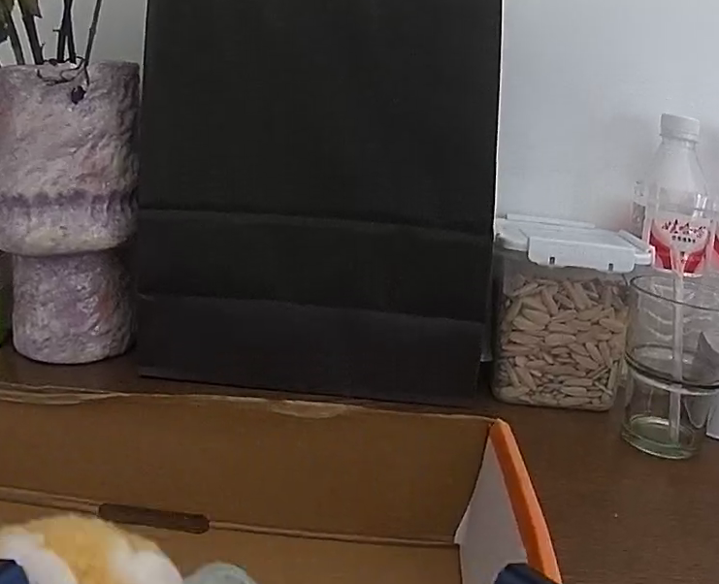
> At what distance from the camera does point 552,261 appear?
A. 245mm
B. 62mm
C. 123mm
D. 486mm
D
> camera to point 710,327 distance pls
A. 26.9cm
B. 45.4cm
B
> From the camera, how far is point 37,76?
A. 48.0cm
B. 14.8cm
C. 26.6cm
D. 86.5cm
A
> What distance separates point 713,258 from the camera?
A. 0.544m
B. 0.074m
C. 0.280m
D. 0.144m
A
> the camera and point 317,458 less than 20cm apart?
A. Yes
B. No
B
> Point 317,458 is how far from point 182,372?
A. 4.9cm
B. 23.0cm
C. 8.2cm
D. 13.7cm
B
